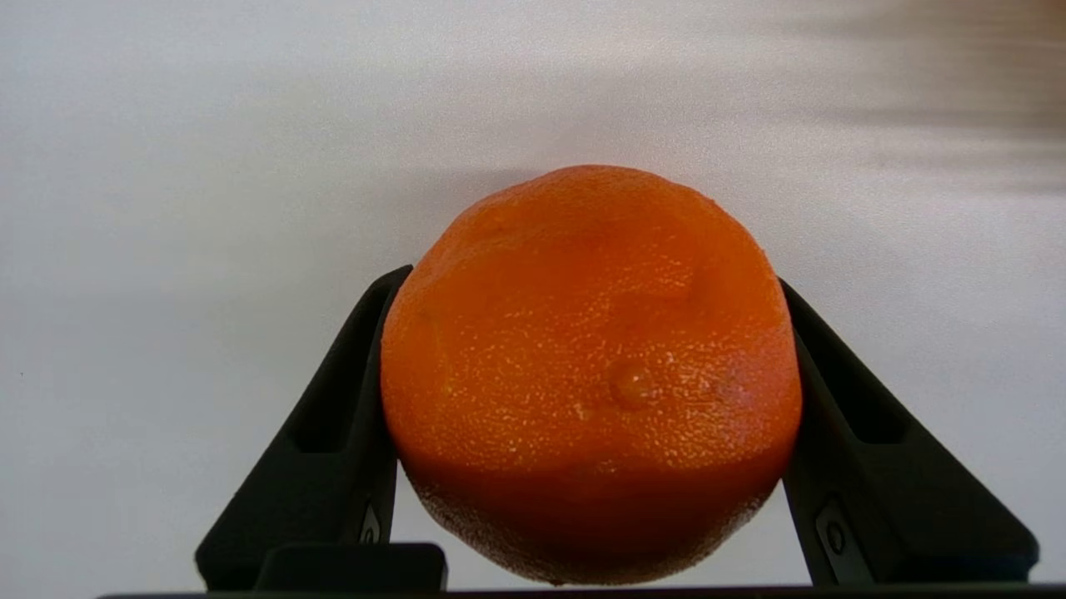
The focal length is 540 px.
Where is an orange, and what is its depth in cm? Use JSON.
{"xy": [590, 373], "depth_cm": 6.9}
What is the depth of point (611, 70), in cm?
12.6
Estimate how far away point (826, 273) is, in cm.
13.6
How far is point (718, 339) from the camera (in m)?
0.071
